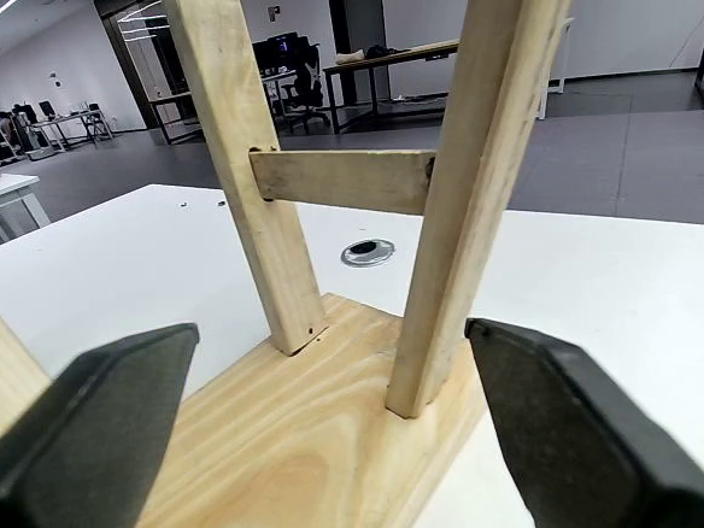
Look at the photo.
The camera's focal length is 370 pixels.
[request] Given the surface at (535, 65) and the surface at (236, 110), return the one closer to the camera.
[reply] The surface at (535, 65).
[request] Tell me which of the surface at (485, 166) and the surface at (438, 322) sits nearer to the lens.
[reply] The surface at (485, 166).
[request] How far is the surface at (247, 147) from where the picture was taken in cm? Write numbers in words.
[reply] Nineteen centimetres.
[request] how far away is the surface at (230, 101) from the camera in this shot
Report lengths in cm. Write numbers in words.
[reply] Eighteen centimetres.
